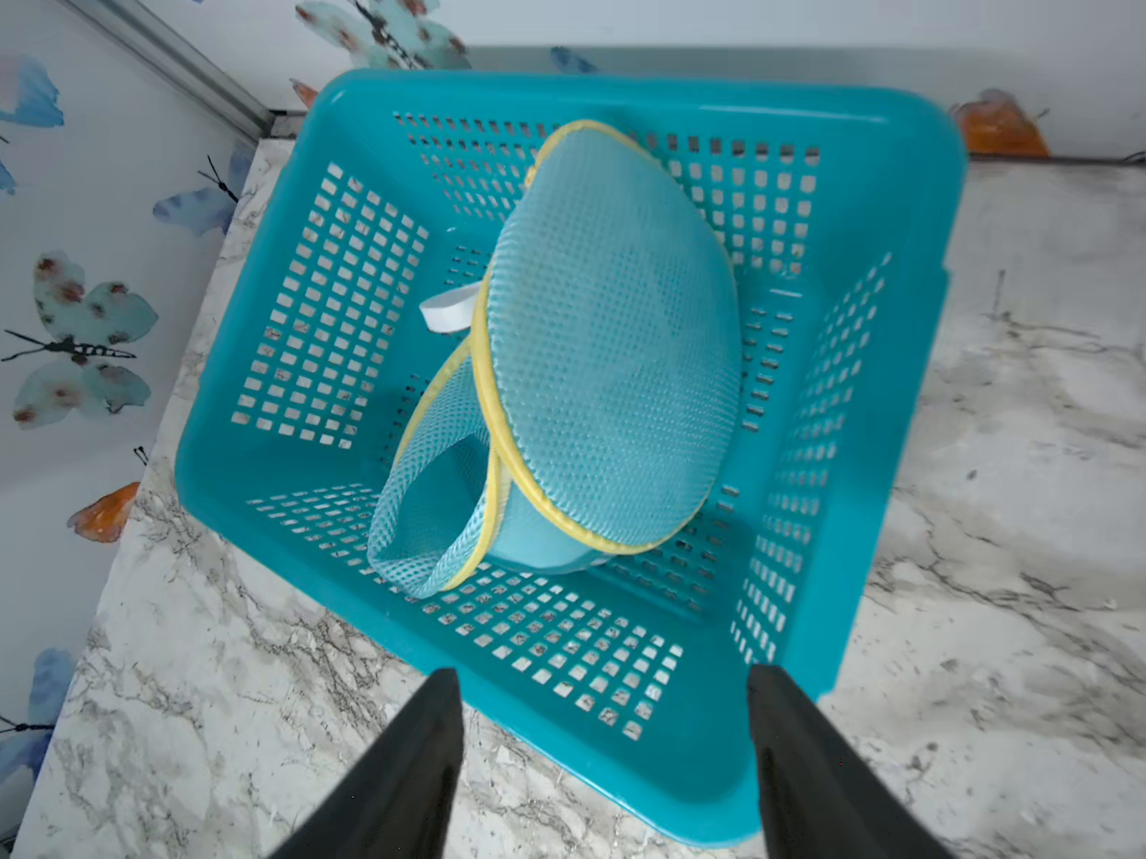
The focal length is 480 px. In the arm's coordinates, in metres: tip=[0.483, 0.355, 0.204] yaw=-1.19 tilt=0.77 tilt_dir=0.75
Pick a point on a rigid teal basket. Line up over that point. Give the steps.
Rigid teal basket: pixel (607, 657)
Going straight down, the gripper lands at: (708, 608)
Offset right in the image ≈ -0.042 m
Offset up in the image ≈ -0.018 m
Image right, in the arm's axes = (cos(yaw), sin(yaw)) = (cos(-1.19), sin(-1.19)) = (0.372, -0.928)
Image up, in the arm's axes = (-sin(yaw), cos(yaw)) = (0.928, 0.372)
Move = offset right × image right + offset up × image up = -0.042 × (0.372, -0.928) + (-0.018) × (0.928, 0.372) = (-0.032, 0.032) m
Target = tip + move = (0.483, 0.355) + (-0.032, 0.032) = (0.451, 0.387) m
Length of the move = √((-0.032)² + 0.032²) = 0.045 m
Lined up before moving (within 0.02 m)? 0.045 ≥ 0.02, so no
